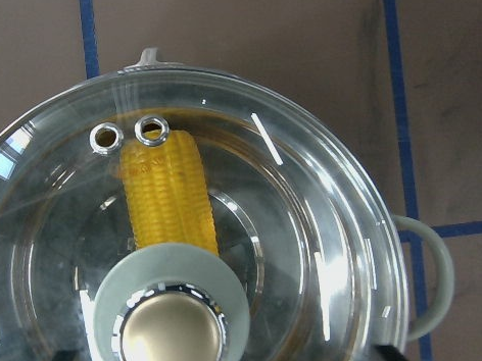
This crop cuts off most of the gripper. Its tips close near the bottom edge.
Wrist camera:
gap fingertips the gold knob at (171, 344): 2.4 cm
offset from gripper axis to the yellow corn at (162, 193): 2.6 cm left and 4.2 cm up
